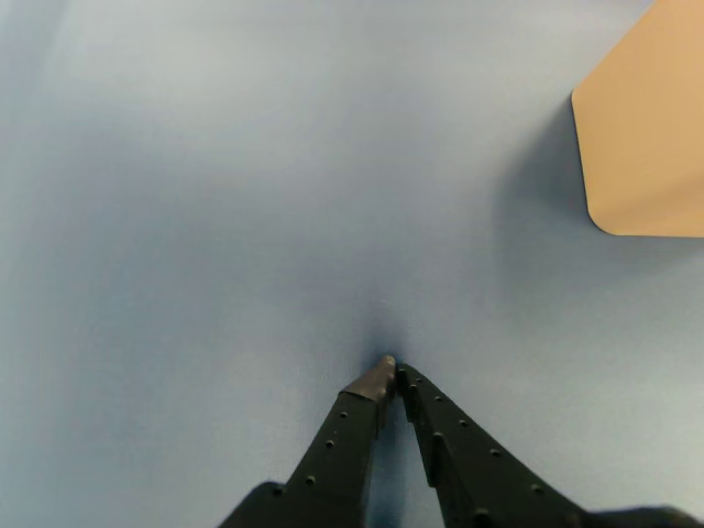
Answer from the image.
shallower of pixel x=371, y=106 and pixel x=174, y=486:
pixel x=174, y=486
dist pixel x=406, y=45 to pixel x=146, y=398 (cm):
23.0
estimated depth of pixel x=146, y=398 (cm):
12.7
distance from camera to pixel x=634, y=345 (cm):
11.8
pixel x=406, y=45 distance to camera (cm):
15.5
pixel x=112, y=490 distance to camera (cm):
12.0
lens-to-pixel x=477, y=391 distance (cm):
11.9
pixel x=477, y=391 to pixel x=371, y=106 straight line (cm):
15.2
